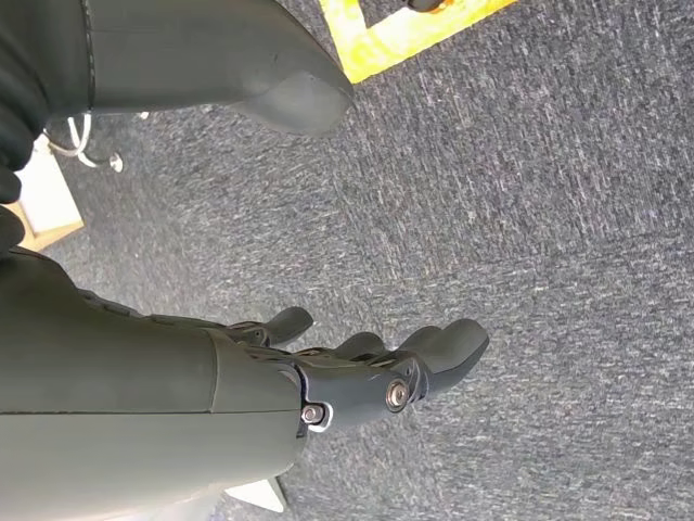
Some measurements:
Input: When you look at this photo, can you tell me which of the two, point (688, 345) or point (159, 154), is positioned farther away from the camera that took it? Reply in plain English.
Output: Point (159, 154) is more distant.
Input: Depth estimate for point (684, 100), please. Give it in millimeters. Reply in plain English.
Output: About 471 millimeters.
Input: Find the carpet. Give the pixel, then the depth in millimeters.
Output: (590, 217), 565 millimeters
